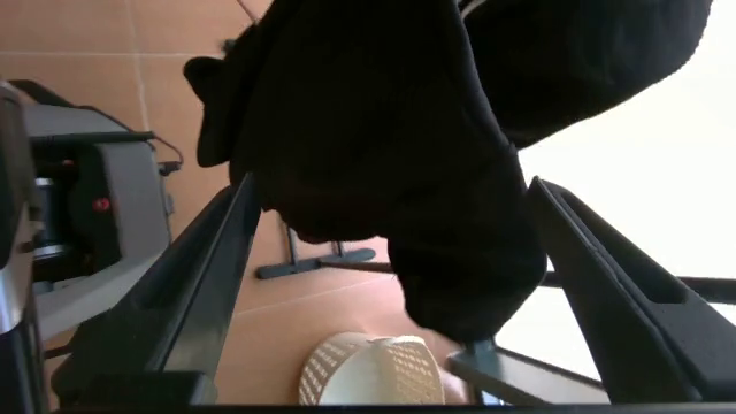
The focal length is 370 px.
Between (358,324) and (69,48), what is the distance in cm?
115.8

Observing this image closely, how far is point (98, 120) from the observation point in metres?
0.813

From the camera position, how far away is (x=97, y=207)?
80.5cm

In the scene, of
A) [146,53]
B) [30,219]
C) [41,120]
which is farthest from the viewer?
[146,53]

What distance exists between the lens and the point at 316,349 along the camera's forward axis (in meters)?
1.208

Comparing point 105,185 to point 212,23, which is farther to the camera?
point 212,23

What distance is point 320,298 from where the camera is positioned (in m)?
1.215

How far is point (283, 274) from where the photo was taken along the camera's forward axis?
3.868 ft

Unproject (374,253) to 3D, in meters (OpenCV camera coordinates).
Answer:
(0.032, 0.149, 1.298)

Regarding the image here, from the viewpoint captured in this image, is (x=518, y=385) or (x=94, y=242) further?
(x=518, y=385)

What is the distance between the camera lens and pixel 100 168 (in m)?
0.809

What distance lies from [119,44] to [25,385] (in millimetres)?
1049

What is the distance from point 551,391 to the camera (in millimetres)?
1094

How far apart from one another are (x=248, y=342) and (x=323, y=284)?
28.4 centimetres

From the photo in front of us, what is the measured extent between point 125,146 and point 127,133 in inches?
1.12

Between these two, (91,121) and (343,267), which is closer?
(91,121)

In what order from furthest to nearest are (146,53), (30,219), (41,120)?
(146,53), (41,120), (30,219)

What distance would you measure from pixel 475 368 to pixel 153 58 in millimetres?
1424

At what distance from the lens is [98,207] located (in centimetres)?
80.5

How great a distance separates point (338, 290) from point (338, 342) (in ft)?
0.540

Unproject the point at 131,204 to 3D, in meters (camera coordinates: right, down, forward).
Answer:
(-0.522, -0.015, 0.830)

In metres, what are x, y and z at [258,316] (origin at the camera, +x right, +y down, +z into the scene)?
(-0.329, 0.326, 1.149)

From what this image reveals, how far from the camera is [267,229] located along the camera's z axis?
117.9 centimetres
